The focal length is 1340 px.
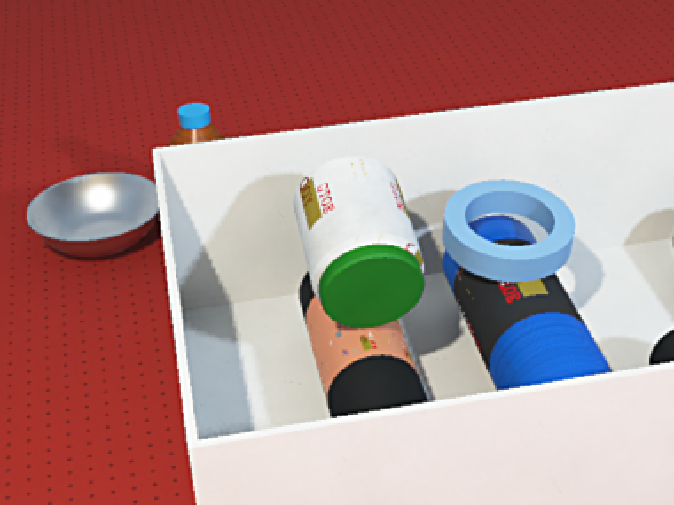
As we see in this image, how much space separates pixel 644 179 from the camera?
125.5 centimetres

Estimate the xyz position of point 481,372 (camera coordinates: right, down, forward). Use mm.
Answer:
(123, 102, 1137)

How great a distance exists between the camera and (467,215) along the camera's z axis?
3.740 ft

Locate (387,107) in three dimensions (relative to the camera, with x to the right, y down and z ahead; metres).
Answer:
(0.060, -0.172, 1.581)

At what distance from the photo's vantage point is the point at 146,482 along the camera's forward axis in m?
1.053

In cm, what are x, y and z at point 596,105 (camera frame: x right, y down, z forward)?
(23.6, -13.3, 120.4)

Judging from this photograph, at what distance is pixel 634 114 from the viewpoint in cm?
121.5

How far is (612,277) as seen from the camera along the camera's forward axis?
4.089ft

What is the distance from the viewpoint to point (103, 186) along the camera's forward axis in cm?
139.6

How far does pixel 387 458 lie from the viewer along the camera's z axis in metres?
0.855

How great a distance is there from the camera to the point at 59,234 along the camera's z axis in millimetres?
1360

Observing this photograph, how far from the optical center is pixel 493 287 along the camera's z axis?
1.101 m
